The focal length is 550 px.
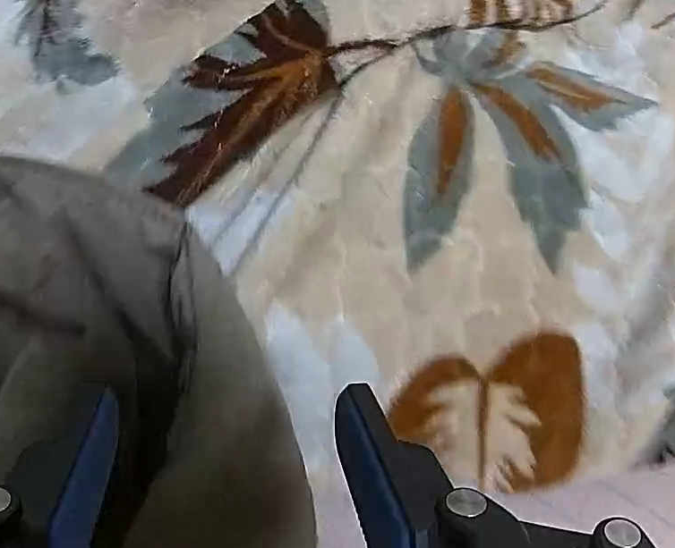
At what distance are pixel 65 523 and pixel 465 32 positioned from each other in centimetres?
24.9

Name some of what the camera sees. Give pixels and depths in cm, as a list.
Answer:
- leaf-patterned blanket [414, 101]: 22.3 cm

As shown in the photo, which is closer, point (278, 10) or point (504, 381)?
point (278, 10)

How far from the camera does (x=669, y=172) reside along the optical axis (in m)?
0.224

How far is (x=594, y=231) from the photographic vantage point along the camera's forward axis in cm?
22.4

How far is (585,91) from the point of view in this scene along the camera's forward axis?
239 mm

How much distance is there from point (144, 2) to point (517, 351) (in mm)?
219

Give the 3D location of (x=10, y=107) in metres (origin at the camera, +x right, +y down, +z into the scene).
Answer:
(-0.139, -0.073, 0.200)

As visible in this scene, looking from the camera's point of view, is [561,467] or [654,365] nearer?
[654,365]

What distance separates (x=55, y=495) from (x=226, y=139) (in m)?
0.155

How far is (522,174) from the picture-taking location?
22.5cm

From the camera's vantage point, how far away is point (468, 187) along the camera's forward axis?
0.224m

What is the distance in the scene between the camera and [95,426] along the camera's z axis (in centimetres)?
9.4

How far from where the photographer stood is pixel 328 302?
22.5 cm

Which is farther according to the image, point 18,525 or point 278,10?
point 278,10

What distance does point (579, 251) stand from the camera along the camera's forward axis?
22.5cm

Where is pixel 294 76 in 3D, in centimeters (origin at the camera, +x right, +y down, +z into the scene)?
(-1.5, -7.6, 20.2)

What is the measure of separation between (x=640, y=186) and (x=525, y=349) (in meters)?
0.091
